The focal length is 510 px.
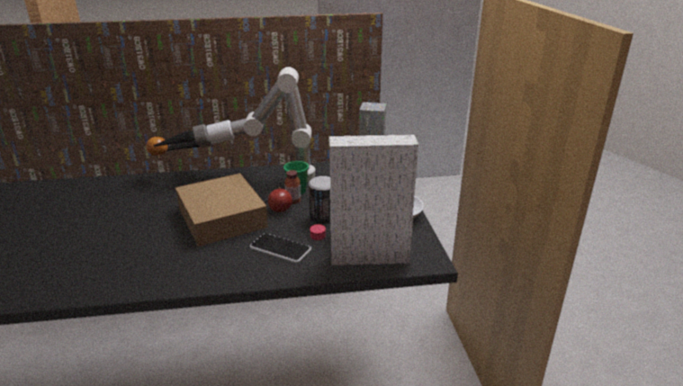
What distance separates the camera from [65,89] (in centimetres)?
174.5

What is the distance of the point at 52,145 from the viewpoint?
6.009 feet

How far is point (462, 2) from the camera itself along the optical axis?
2.695 meters

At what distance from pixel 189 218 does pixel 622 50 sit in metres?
1.029

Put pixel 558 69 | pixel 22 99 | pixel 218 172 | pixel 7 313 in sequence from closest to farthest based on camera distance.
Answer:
pixel 7 313, pixel 558 69, pixel 218 172, pixel 22 99

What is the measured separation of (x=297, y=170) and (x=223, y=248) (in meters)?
0.369

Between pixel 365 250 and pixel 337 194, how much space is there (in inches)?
6.41

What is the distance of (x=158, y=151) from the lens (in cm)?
152.2

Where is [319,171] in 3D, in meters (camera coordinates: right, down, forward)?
(-0.070, -0.070, 1.639)

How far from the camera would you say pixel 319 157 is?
2008mm

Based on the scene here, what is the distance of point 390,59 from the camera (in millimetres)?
2787

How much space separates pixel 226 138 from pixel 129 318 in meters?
1.007

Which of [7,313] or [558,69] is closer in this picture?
[7,313]

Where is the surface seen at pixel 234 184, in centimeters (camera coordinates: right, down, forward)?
(-30.0, -2.5, 141.8)

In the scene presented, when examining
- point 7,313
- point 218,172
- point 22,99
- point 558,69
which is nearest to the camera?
point 7,313

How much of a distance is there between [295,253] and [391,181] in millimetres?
307

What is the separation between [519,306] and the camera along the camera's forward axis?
1.445 metres

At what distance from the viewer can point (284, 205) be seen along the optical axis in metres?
1.383

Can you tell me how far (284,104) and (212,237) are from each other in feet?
2.492

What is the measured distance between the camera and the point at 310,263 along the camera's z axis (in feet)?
3.958

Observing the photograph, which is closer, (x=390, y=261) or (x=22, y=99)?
(x=390, y=261)

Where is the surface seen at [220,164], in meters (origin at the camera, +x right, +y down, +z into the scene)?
(-0.471, -0.111, 1.960)
